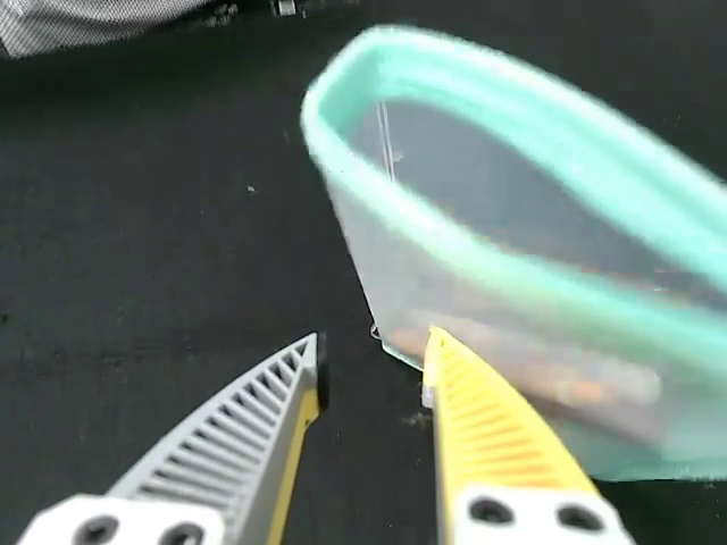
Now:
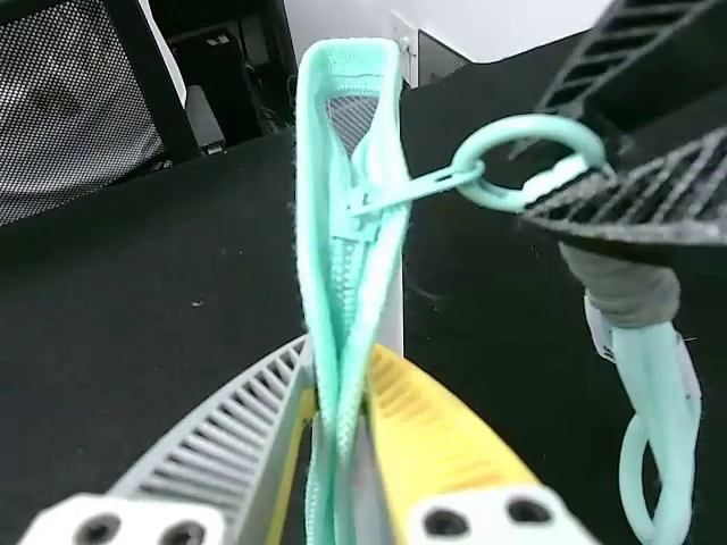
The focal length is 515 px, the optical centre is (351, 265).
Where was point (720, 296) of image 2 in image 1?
out of view
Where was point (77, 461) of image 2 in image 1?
[115, 326]
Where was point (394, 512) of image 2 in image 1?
on the gripper
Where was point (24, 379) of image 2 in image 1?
[67, 229]
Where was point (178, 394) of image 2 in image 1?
[221, 282]
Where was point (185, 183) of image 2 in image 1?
[254, 45]
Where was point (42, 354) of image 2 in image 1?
[87, 207]
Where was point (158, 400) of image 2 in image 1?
[200, 283]
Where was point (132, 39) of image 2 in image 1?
out of view
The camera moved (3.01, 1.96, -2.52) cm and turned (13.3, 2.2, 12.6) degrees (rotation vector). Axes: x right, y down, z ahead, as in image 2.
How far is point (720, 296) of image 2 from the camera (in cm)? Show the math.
In image 1: out of view, so can't triangulate
Depth by eye: about 33.0 cm
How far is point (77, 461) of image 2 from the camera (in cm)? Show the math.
In image 1: (115, 326)
Lens distortion: small
Without the rotation = (115, 326) rotated by (-13.3, -2.2, -12.6) degrees = (108, 513)
Disparity in y = 513 - 461 = 52 px
Pixels from centre = 513 - 265 = 248 px
Depth = (focal length * move down - pixels from centre * move ahead) / disparity = (515 * 1.96 - 248 * (-2.52)) / 52 = (1009.4 - (-624.96)) / 52 = 1634.36 / 52 = 31.4 cm
